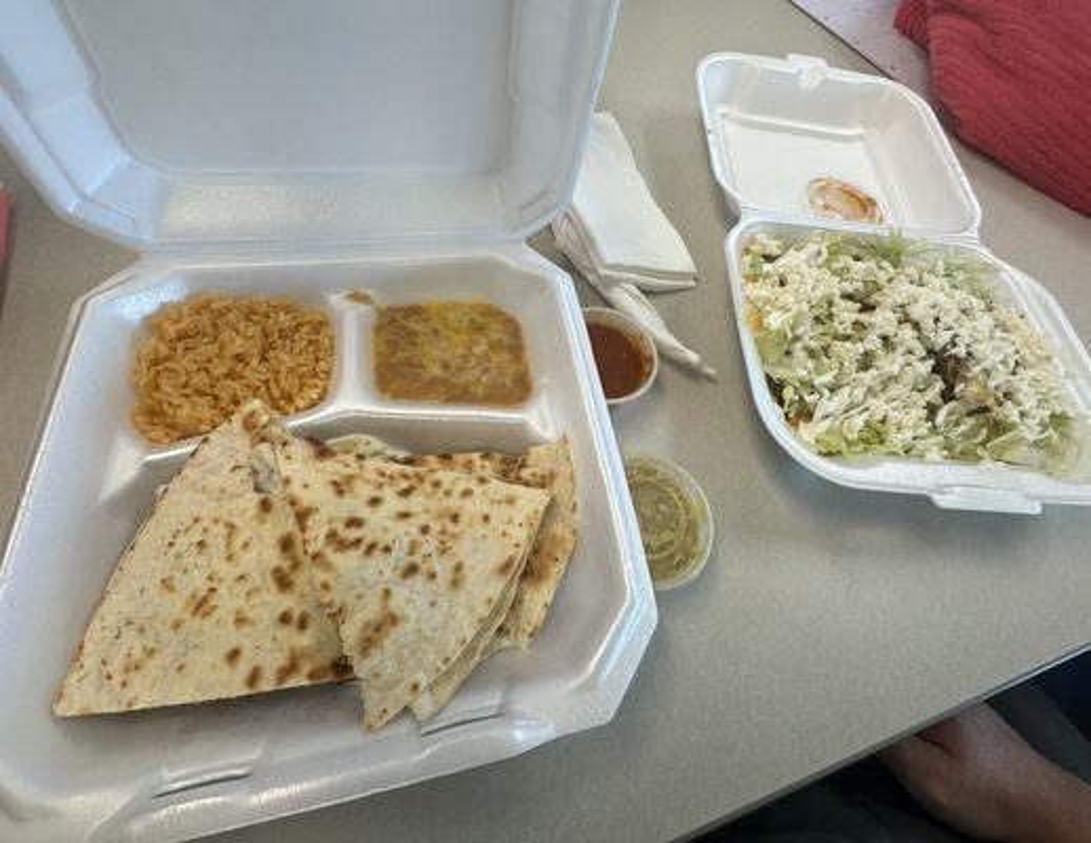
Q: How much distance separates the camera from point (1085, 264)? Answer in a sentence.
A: The camera is separated from point (1085, 264) by 18.8 inches.
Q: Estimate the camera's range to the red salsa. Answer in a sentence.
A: Relative to the camera, the red salsa sits at a depth of 13.9 inches.
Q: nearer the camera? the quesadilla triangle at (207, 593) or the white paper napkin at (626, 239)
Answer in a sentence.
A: For the quesadilla triangle at (207, 593) versus the white paper napkin at (626, 239), closer to the camera is the quesadilla triangle.
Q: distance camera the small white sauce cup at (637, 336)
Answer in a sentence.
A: The depth of the small white sauce cup at (637, 336) is 14.1 inches.
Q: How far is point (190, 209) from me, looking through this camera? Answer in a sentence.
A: The camera is separated from point (190, 209) by 12.0 inches.
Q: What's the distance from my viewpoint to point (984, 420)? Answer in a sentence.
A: Looking through the camera, point (984, 420) is about 14.4 inches away.
